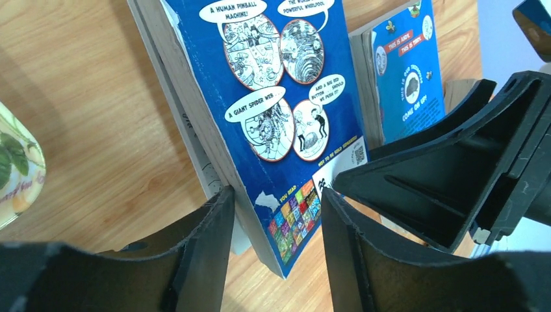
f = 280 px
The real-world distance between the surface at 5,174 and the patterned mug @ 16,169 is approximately 0.4 centimeters.
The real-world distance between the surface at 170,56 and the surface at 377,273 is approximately 11.4 centimeters.
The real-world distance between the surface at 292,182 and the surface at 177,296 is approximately 10.6 centimeters.
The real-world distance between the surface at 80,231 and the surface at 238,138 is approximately 8.7 centimeters.
